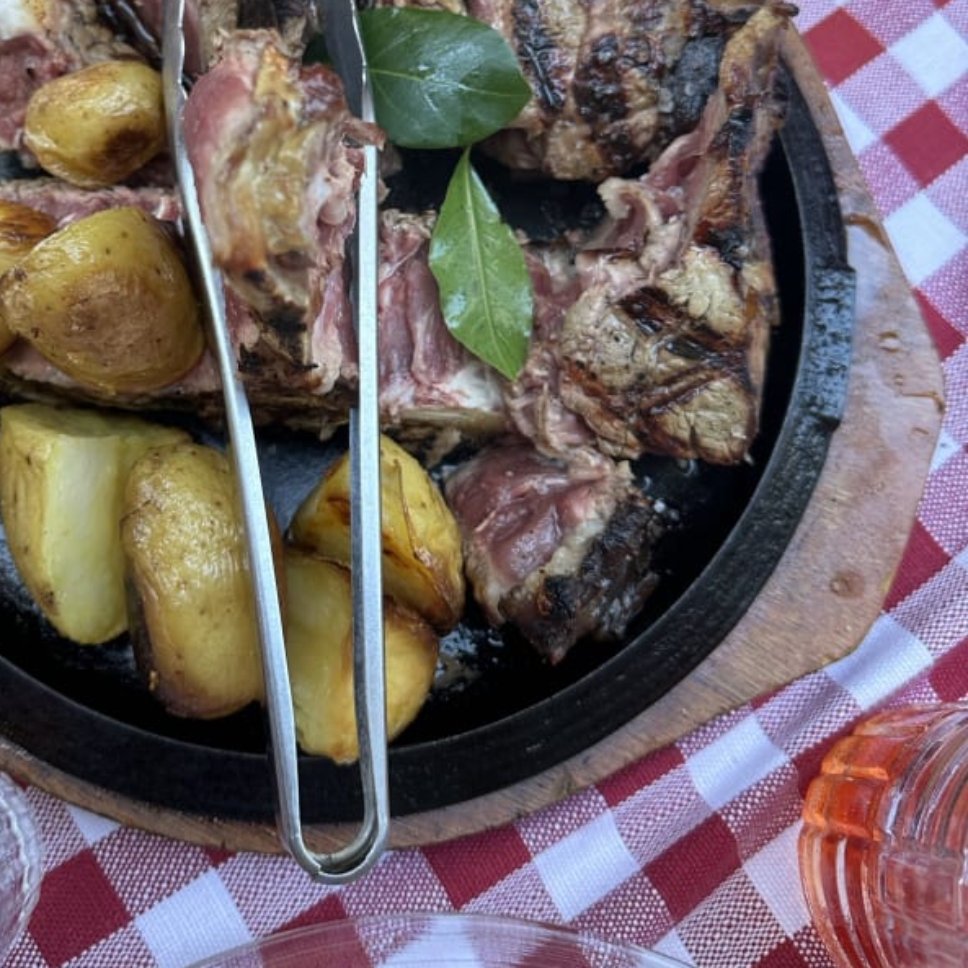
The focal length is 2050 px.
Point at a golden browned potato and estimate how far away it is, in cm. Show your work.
Location: (190, 581)
Edges: (173, 449), (208, 717)
Apparent size = sqrt((208 - 173)**2 + (717 - 449)**2) = 270 px
Physical size ~ 7.3 cm
Distance = focal length * physical size / apparent size = 2050 * 7.3 / 270 = 55.4 cm
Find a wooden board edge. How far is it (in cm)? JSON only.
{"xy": [694, 704], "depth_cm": 58.9}
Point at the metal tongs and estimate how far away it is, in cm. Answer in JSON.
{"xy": [364, 408], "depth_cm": 54.7}
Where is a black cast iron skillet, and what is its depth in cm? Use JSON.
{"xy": [97, 686], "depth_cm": 59.1}
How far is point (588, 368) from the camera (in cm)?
57.9
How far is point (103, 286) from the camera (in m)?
0.549
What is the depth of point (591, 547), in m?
0.580
